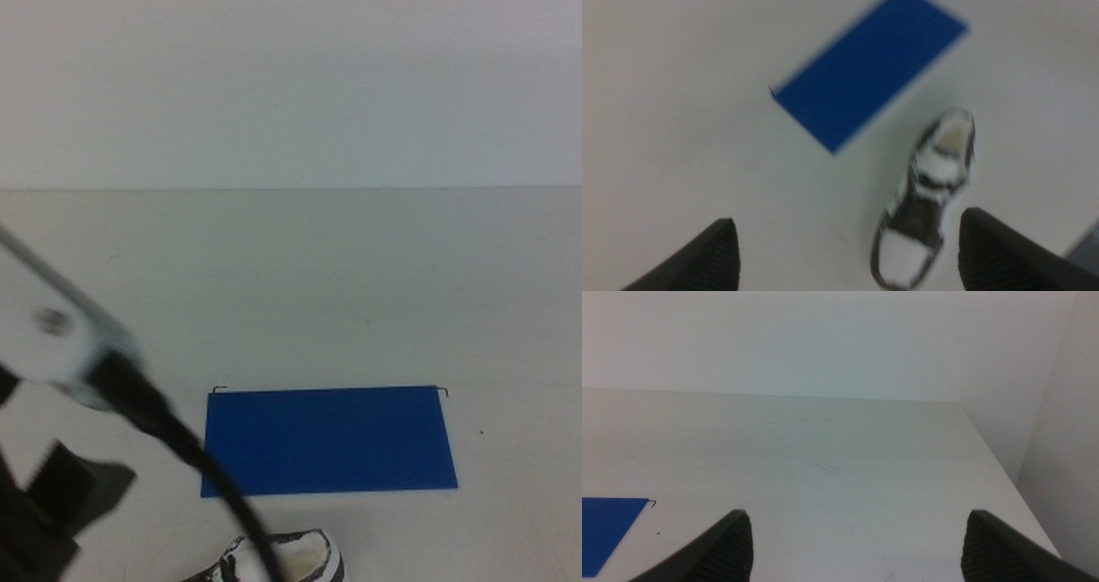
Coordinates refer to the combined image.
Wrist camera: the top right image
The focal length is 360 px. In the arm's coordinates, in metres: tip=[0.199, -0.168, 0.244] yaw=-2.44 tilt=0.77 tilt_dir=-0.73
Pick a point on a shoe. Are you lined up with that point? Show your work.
Shoe: pixel (928, 201)
Where the gripper would land if it went straight down: (883, 267)
Gap right in the picture: about 0.039 m
Gap up in the picture: about 0.046 m
Picture right, in the arm's axes = (cos(yaw), sin(yaw)) = (cos(-2.44), sin(-2.44)) = (-0.764, -0.645)
Picture up, in the arm's axes = (-sin(yaw), cos(yaw)) = (0.645, -0.764)
Move = gap right * picture right + gap up * picture up = 0.039 * (-0.764, -0.645) + 0.046 * (0.645, -0.764) = (0.000, -0.060) m
New position = tip + move = (0.199, -0.168) + (0.000, -0.060) = (0.199, -0.228) m
Distance to move = sqrt(0.000^2 + (-0.060)^2) = 0.060 m
Lined up (within 0.02 m)? 0.060 >= 0.02, so no
